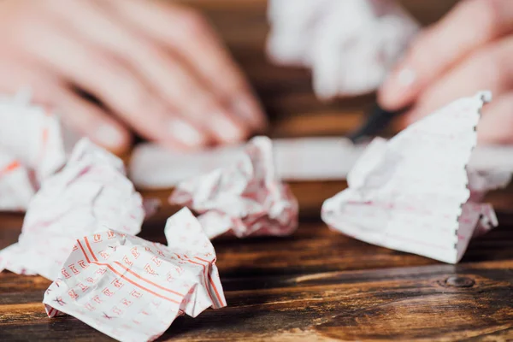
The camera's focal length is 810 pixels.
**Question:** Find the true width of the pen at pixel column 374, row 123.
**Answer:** 10 mm

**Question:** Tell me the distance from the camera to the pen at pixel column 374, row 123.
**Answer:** 365 mm

